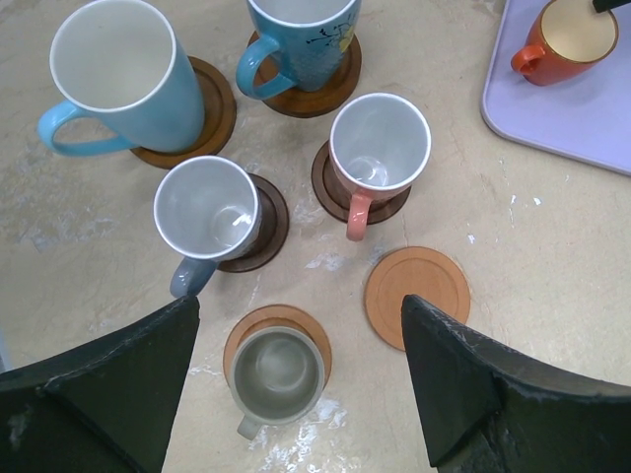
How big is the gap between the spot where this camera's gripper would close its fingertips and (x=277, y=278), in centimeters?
19.0

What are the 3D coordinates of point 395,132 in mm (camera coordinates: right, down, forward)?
(57, -81, 288)

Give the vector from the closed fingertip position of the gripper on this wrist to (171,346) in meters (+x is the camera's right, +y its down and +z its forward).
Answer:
(-0.038, 0.008, -0.029)

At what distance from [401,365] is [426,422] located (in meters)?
0.217

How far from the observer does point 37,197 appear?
13.68 inches

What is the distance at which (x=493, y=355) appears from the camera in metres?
0.087

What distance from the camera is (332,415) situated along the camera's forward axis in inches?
12.49

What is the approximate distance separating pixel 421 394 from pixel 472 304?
9.19 inches

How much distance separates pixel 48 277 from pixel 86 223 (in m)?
0.057

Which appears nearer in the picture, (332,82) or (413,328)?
(413,328)

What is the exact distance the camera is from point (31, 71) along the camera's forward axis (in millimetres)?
368

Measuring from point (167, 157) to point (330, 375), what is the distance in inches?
9.42

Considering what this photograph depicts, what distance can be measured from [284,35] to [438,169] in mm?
177

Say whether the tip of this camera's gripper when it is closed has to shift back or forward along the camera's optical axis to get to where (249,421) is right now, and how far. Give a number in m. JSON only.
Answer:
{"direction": "forward", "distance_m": 0.119}

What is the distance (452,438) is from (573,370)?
0.980ft

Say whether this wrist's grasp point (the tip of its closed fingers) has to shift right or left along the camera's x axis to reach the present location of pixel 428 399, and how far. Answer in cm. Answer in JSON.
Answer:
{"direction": "right", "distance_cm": 4.0}

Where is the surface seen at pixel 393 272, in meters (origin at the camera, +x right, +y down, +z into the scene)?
(0.063, 0.028, 0.330)

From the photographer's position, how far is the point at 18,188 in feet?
1.145

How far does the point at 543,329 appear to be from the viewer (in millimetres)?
328

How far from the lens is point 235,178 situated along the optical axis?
27.1cm

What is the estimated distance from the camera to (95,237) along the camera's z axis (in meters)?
0.341

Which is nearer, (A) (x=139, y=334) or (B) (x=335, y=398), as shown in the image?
(A) (x=139, y=334)

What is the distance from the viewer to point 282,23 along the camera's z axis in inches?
9.92

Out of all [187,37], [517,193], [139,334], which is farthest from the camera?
[187,37]

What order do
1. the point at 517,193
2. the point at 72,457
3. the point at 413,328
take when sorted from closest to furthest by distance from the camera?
the point at 72,457 → the point at 413,328 → the point at 517,193

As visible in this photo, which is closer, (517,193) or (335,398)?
(335,398)

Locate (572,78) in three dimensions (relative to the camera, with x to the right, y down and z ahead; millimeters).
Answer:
(242, -155, 363)
